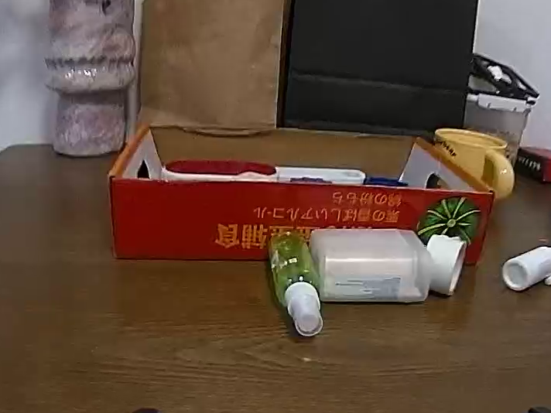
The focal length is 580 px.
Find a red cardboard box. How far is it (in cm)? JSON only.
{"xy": [160, 218], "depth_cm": 44.3}
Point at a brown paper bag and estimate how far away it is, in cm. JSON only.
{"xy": [212, 29], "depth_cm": 73.7}
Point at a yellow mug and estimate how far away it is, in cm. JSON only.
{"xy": [478, 151], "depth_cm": 67.8}
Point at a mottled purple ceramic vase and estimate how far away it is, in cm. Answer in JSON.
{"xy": [91, 50], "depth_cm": 66.5}
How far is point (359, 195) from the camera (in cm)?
46.6
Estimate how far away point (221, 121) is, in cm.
77.1
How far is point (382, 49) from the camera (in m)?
0.74
